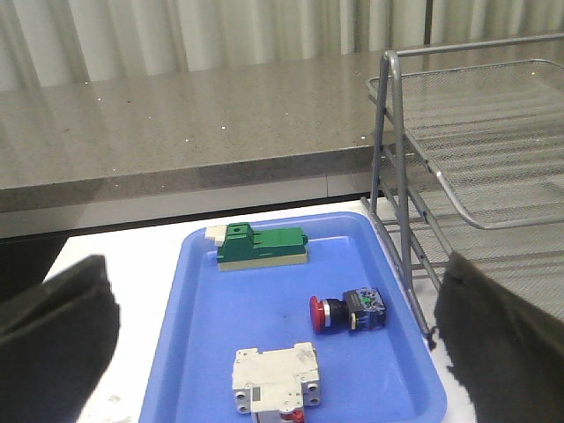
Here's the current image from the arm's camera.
viewer distance to point 164,51 = 116.8 cm
the button at pixel 346,312 observed depth = 45.7 cm
closer: the white breaker at pixel 272,381 or point 481,149 = The white breaker at pixel 272,381
the blue tray at pixel 190,308 range from camera = 51.1 cm
deeper of point 348,105 and the green block at pixel 262,246 = Point 348,105
